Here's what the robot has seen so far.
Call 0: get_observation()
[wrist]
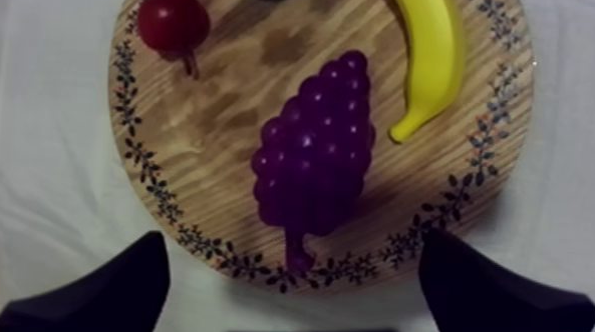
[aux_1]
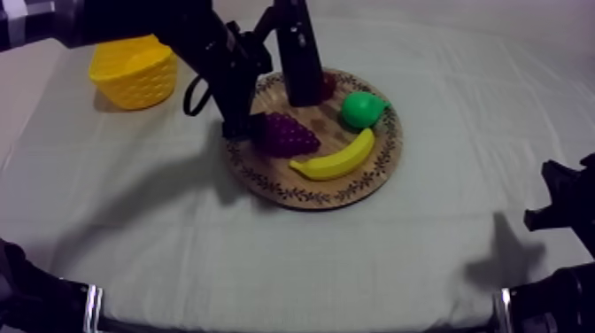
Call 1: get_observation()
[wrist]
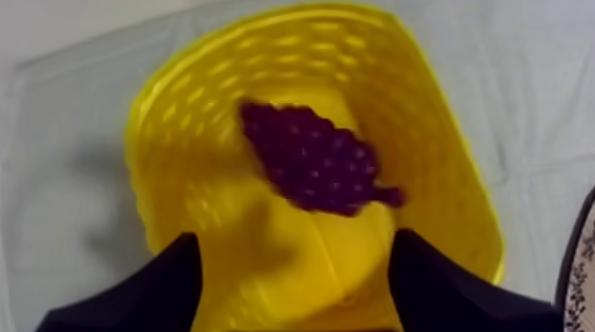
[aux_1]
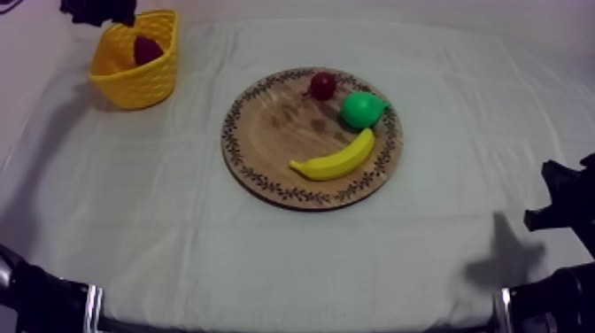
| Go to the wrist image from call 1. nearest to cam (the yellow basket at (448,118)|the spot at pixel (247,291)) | The yellow basket at (448,118) |
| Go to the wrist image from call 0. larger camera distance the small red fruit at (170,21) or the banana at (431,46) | The small red fruit |
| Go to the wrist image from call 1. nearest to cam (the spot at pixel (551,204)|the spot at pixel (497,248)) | The spot at pixel (497,248) |
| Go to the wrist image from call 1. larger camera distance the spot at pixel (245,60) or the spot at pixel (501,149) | The spot at pixel (501,149) |
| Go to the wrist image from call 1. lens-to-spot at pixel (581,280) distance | 277 mm |
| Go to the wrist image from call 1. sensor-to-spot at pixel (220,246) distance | 300 mm |
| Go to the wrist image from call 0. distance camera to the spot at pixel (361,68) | 233 mm |
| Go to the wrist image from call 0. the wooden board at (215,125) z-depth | 290 mm |
